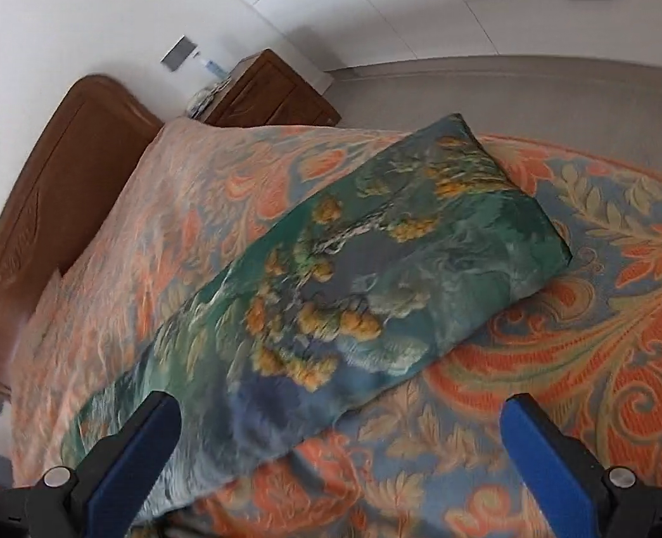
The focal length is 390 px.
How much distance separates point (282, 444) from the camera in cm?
17.0

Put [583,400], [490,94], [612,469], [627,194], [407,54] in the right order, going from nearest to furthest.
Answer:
[612,469] < [583,400] < [627,194] < [490,94] < [407,54]

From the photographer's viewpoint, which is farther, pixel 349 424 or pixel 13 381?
pixel 13 381

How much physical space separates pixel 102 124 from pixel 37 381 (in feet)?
3.931

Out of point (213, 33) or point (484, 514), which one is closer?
point (484, 514)

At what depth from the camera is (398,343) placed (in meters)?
0.142

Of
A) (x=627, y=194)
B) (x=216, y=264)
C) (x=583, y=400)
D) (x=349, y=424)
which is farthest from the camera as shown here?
(x=216, y=264)

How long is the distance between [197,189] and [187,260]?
124mm

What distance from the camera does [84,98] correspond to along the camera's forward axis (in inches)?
57.67

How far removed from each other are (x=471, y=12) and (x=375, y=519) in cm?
128.5

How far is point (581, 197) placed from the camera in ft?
0.440

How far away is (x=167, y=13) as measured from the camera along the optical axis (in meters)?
1.556

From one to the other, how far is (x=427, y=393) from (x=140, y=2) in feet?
7.156

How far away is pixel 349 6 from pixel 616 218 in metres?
1.559

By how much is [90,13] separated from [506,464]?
2235 millimetres

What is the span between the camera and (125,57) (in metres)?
1.547

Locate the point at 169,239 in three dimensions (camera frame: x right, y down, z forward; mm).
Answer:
(-200, -37, 454)

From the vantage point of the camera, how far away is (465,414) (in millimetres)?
123

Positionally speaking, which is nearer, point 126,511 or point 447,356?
point 126,511

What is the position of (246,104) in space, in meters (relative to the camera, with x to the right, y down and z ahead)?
(-0.370, -0.713, 1.562)

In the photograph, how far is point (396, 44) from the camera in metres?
1.368

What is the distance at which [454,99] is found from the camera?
3.931 feet

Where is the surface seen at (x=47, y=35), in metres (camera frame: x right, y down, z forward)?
(-1.418, -1.173, 1.291)
